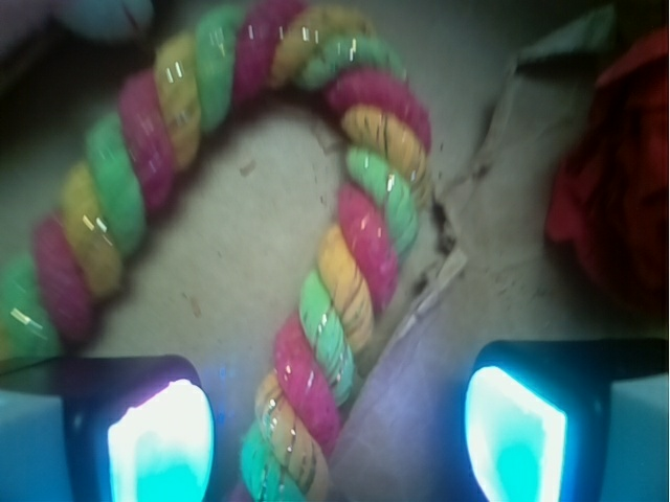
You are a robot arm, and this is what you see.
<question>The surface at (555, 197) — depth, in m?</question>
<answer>0.076 meters</answer>
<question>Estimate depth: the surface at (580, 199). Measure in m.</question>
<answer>0.070 meters</answer>
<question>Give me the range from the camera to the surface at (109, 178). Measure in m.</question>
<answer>0.061 meters</answer>
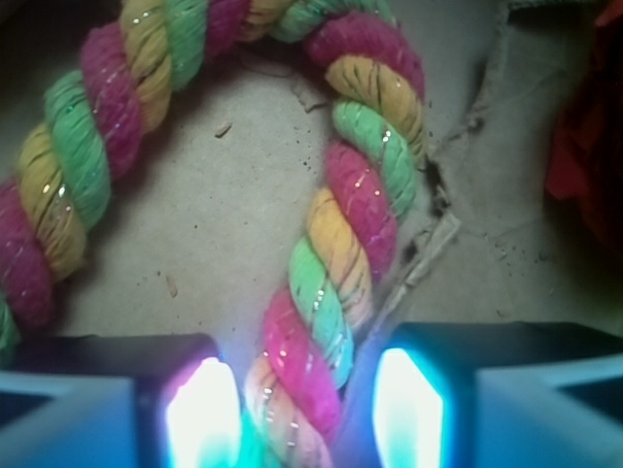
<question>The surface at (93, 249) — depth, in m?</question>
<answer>0.062 meters</answer>
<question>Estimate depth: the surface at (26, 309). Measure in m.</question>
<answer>0.048 meters</answer>
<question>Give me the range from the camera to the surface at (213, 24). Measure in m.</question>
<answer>0.060 meters</answer>
